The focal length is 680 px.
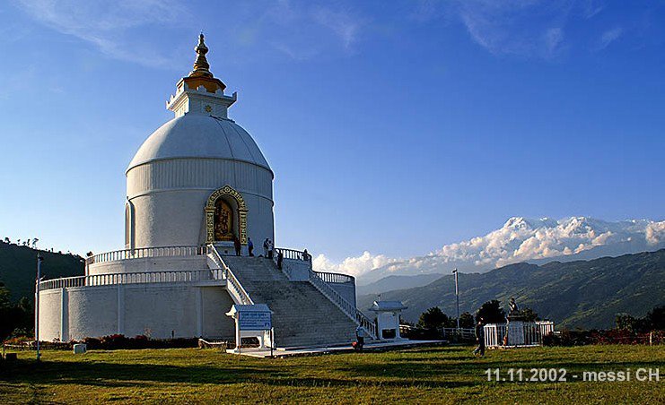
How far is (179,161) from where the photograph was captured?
33.3 m

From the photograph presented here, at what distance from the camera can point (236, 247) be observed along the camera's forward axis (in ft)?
108

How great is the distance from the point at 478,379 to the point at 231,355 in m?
9.11

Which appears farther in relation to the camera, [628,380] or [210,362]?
[210,362]

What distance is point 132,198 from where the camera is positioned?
3478cm

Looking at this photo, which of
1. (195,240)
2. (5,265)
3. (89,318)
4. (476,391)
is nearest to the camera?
(476,391)

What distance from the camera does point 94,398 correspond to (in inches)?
484

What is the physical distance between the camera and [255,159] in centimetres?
3544

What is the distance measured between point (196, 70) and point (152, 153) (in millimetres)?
7185

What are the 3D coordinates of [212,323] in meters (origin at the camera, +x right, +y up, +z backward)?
(-4.75, -4.77, -26.88)

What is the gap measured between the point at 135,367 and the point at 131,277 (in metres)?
10.9

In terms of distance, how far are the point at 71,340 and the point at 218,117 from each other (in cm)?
1469

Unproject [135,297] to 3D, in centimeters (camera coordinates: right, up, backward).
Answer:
(-785, -380, -2706)

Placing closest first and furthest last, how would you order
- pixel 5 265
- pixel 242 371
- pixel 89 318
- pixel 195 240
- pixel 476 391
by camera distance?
pixel 476 391 → pixel 242 371 → pixel 89 318 → pixel 195 240 → pixel 5 265

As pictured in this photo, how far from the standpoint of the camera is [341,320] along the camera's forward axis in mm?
24156

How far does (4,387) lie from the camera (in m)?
14.1

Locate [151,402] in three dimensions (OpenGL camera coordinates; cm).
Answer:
(-305, -338, -1146)

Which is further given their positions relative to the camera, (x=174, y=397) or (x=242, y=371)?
(x=242, y=371)

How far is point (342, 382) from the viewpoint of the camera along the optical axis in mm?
13109

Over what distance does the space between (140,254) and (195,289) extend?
6.21 meters

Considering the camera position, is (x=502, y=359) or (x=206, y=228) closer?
(x=502, y=359)

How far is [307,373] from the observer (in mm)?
14758

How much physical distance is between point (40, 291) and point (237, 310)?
15179mm
